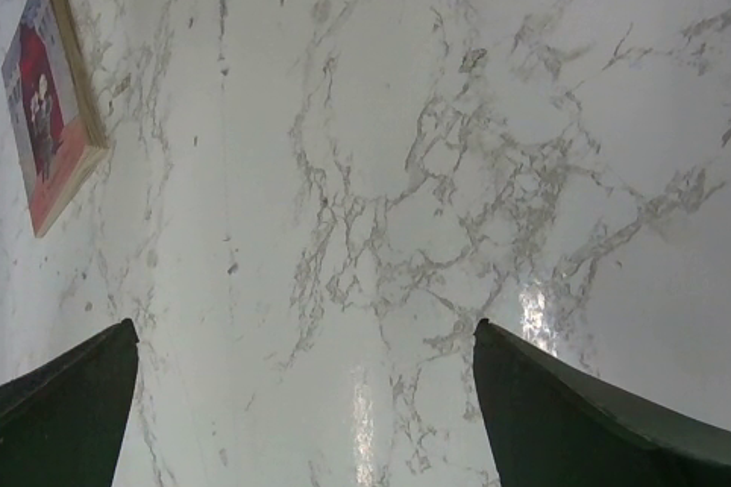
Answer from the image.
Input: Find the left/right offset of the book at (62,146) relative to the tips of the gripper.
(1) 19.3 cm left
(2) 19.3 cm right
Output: 1
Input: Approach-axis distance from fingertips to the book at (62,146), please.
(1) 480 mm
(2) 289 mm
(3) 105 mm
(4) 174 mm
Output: 2
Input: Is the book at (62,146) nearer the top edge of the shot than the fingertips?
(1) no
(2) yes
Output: 2
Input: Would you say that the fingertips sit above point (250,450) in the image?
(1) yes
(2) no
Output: 1
